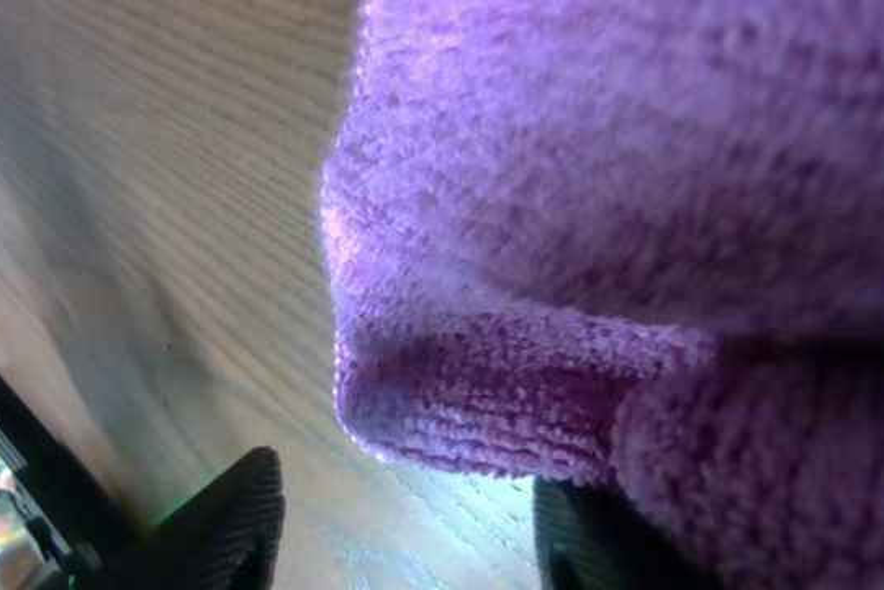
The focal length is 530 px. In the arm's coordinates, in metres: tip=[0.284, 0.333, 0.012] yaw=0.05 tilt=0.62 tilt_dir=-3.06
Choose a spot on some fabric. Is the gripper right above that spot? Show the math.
Fabric: pixel (629, 171)
Spot straight below the gripper: (468, 419)
Error right in the picture ≈ 0.026 m
Error up in the picture ≈ 0.058 m
Picture right, in the arm's axes = (cos(yaw), sin(yaw)) = (cos(0.05), sin(0.05)) = (0.999, 0.050)
Picture up, in the arm's axes = (-sin(yaw), cos(yaw)) = (-0.050, 0.999)
Move = error right × picture right + error up × picture up = 0.026 × (0.999, 0.050) + 0.058 × (-0.050, 0.999) = (0.023, 0.059) m
New position = tip + move = (0.284, 0.333) + (0.023, 0.059) = (0.307, 0.392) m
Distance to move = √(0.023² + 0.059²) = 0.063 m
Lined up (within 0.02 m)? 0.063 ≥ 0.02, so no
